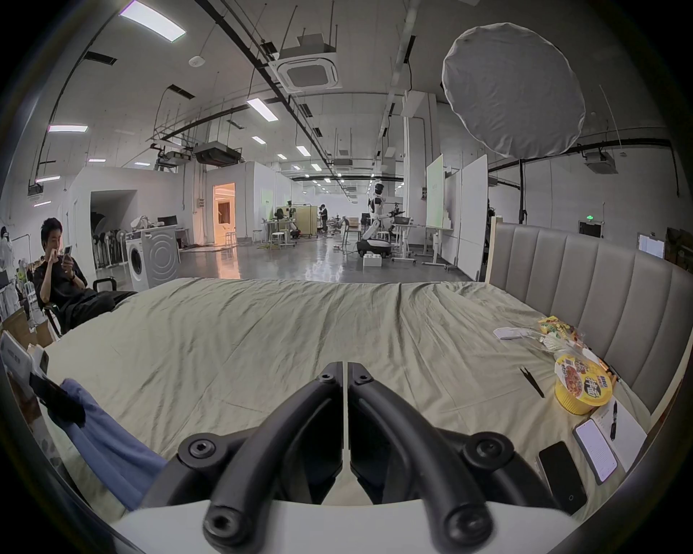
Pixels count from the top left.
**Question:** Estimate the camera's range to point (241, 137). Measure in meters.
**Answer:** Looks like 5.834 meters.

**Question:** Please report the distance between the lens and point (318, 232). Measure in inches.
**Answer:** Depth: 292.6 inches.

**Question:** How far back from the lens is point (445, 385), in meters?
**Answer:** The depth is 0.355 meters.

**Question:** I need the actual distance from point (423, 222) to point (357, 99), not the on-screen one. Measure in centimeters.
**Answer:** approx 453.2 centimeters

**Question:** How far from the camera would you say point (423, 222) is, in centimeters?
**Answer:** It's 546.5 centimeters away.

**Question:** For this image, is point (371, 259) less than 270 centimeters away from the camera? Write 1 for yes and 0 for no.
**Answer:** 0

